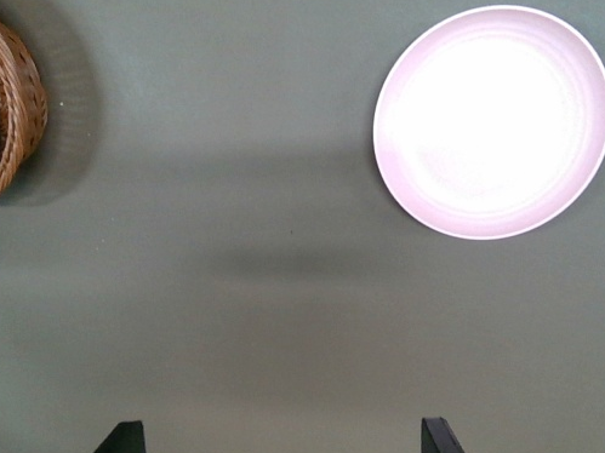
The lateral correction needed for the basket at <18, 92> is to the left.
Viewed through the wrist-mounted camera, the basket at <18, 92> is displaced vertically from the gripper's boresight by 18 cm up.
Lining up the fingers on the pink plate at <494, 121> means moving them 17 cm to the right and 15 cm up.
